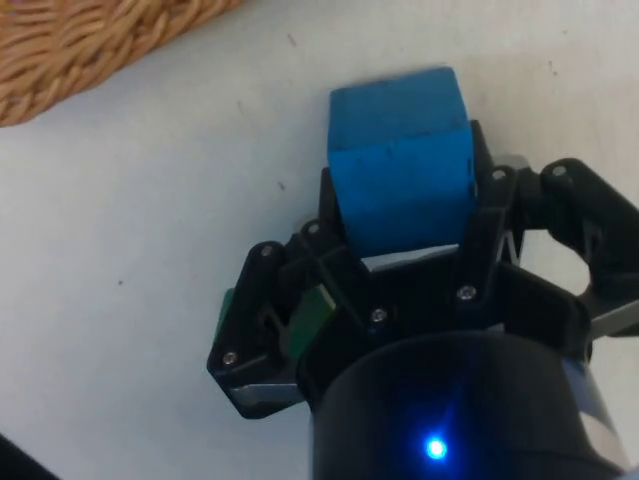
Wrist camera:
- real distance the spot at [290, 205] to the spot at [154, 185]: 65 millimetres.
- viewer distance to the spot at [290, 205]: 294 millimetres.
- the spot at [256, 441] depth (from camera): 429 millimetres.
